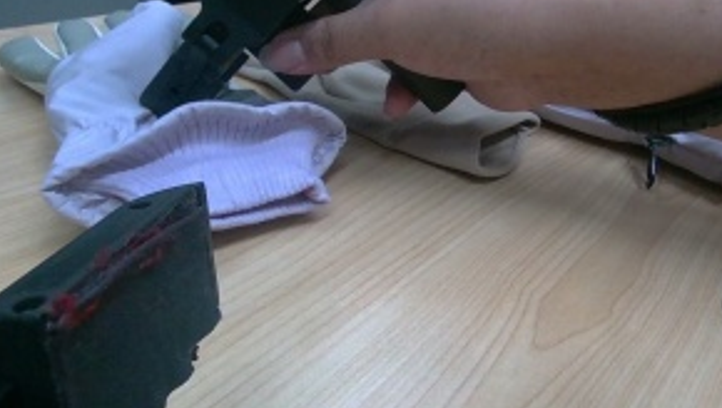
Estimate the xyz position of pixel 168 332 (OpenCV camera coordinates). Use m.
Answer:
(-0.027, 0.018, 0.081)

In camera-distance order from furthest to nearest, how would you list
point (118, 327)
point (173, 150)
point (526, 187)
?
point (526, 187) > point (173, 150) > point (118, 327)

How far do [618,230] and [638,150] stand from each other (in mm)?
92

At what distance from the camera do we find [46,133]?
0.298 metres

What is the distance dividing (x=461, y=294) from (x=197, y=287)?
0.404ft

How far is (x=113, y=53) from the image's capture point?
263 mm

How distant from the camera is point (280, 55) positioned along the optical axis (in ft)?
0.819

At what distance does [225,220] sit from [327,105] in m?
0.129

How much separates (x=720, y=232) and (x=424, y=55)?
6.10 inches

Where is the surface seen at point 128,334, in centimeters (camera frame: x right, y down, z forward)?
(-2.9, 1.6, 7.2)

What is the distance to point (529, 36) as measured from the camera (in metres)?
0.197

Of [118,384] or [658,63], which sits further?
[658,63]

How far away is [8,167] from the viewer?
265mm

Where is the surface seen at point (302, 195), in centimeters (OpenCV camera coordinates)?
(-2.4, -0.4, 23.0)

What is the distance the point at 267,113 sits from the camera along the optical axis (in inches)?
8.77

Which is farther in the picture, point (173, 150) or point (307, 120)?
point (307, 120)

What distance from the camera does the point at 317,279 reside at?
0.200 meters

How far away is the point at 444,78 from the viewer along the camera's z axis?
23.1 centimetres

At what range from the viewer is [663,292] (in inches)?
7.62

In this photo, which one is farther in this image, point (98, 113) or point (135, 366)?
point (98, 113)

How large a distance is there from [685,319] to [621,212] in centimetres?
6.9

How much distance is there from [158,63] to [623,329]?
23.6 cm

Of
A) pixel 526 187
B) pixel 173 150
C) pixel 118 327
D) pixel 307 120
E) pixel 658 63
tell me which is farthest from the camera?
pixel 526 187
